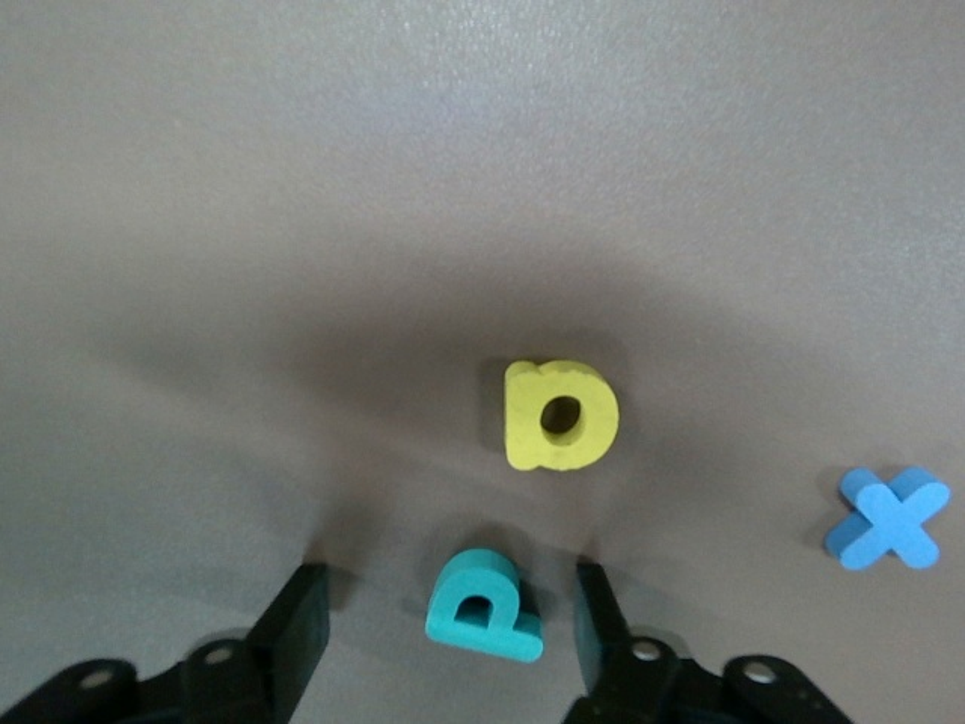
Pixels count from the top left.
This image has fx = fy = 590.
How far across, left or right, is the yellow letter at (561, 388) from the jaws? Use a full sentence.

The lateral offset of the yellow letter at (561, 388) from the gripper fingertips is 1.0 in to the right.

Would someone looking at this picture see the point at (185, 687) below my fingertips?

Yes.

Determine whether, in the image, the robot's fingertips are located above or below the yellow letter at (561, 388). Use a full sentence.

In the image, the robot's fingertips are below the yellow letter at (561, 388).

